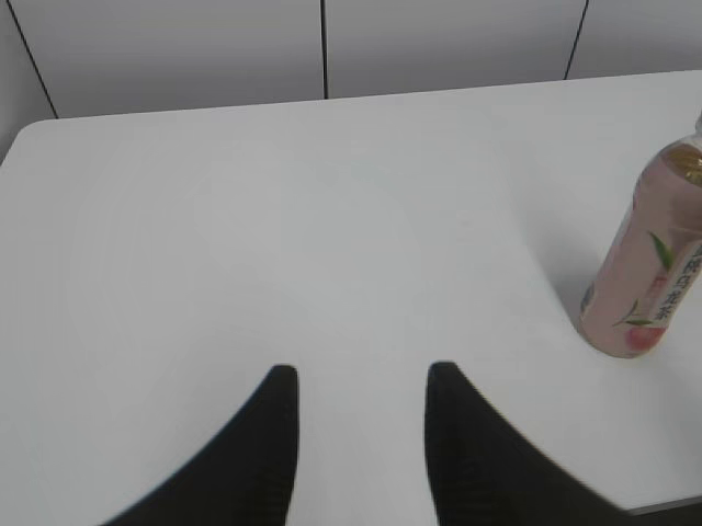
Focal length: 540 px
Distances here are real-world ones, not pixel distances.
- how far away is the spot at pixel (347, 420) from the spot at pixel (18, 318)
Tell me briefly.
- Close to 292 millimetres.
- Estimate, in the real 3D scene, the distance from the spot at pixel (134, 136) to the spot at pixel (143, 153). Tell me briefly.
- 43 millimetres
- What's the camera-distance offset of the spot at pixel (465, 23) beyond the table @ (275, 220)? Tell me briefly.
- The spot at pixel (465, 23) sits 206 millimetres further back.
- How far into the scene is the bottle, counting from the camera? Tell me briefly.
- The depth is 362 millimetres.
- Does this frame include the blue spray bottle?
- nope
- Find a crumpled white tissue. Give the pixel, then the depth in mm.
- There isn't a crumpled white tissue in this view.
